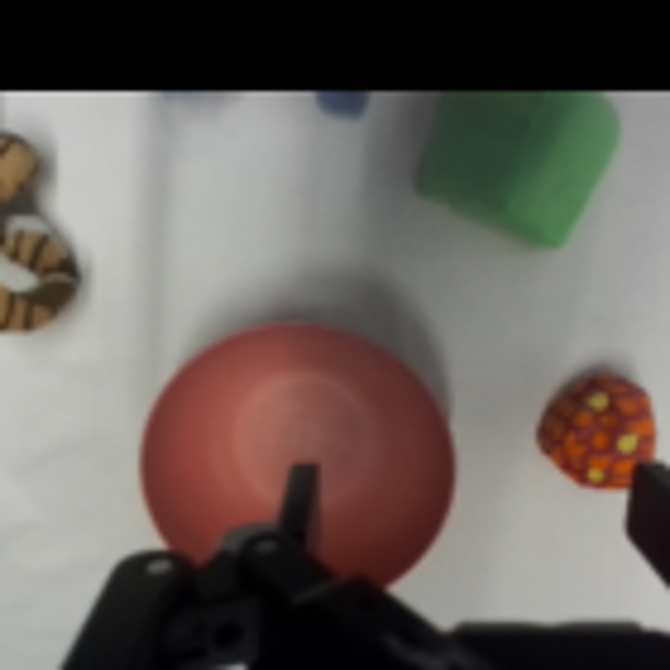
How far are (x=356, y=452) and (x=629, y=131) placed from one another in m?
0.252

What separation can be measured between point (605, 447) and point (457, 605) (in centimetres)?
16.7

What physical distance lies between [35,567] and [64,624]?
4.9 centimetres

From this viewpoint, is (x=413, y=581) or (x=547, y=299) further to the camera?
(x=413, y=581)

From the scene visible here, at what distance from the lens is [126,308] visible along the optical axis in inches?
14.56

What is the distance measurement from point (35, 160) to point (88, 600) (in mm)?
291

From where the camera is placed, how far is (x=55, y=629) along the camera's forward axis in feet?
1.346

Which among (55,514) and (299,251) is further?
(55,514)

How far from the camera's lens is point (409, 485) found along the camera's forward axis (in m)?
0.352

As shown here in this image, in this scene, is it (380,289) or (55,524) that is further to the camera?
(55,524)

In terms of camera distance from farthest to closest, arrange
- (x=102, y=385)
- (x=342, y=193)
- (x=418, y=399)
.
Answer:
(x=102, y=385) → (x=342, y=193) → (x=418, y=399)

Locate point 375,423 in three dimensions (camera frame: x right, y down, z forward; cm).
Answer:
(2.6, 5.7, 36.9)

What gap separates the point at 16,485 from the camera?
39.3 centimetres

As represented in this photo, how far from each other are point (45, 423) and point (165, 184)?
6.78 inches

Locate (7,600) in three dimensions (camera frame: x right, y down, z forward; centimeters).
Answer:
(-23.2, 18.9, 40.8)

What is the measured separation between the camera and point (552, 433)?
0.342 m

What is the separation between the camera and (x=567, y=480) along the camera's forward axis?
0.374 meters

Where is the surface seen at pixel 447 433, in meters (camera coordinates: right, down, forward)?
(0.062, 0.054, 0.312)

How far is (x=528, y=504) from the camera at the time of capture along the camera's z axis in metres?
0.378

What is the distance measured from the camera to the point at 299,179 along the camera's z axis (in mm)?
352

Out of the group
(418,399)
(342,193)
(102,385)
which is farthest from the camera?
(102,385)

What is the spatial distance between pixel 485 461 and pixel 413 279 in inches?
5.12

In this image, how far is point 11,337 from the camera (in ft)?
1.235
